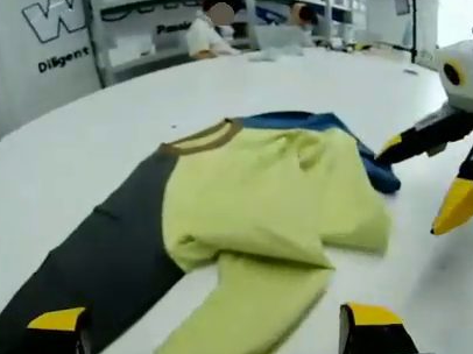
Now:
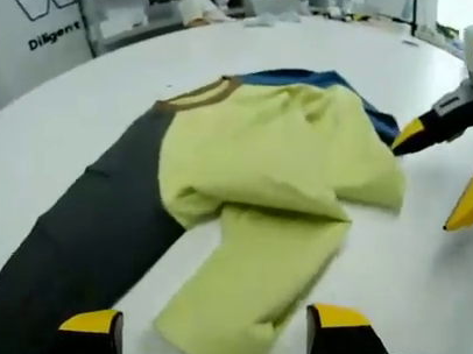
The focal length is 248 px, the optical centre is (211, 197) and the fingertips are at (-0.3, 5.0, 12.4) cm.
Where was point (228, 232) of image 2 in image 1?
[224, 276]
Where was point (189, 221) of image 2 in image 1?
[188, 266]
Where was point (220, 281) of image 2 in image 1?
[214, 320]
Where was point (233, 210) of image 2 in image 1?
[229, 256]
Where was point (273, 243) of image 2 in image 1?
[263, 287]
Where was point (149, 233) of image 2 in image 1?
[152, 274]
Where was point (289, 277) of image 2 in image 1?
[276, 317]
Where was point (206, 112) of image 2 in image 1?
[208, 156]
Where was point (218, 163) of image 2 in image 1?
[217, 211]
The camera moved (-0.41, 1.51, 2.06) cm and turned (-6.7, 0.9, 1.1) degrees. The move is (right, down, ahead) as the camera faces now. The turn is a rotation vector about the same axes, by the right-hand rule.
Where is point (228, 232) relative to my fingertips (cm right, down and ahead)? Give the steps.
In image 1: (224, 276)
Lens distortion: too large to triangulate
Depth ≈ 17.5 cm
Right of the camera = (x - centre x) × depth / focal length = (228 - 211) × 17.5 / 248 = 1.2 cm
Down from the camera = (y - centre y) × depth / focal length = (232 - 197) × 17.5 / 248 = 2.5 cm
From the fingertips = (right, down, depth) - fingertips = (1.2, 2.5, 17.5) - (-0.3, 5.0, 12.4) = (1.5, -2.5, 5.1) cm
Between the fingers? no
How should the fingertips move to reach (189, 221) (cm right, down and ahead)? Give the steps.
In image 1: (188, 266)
Lens distortion: too large to triangulate
Depth ≈ 18.4 cm
Right of the camera = (x - centre x) × depth / focal length = (189 - 211) × 18.4 / 248 = -1.6 cm
Down from the camera = (y - centre y) × depth / focal length = (221 - 197) × 18.4 / 248 = 1.8 cm
From the fingertips = (right, down, depth) - fingertips = (-1.6, 1.8, 18.4) - (-0.3, 5.0, 12.4) = (-1.3, -3.2, 6.0) cm
Between the fingers? no
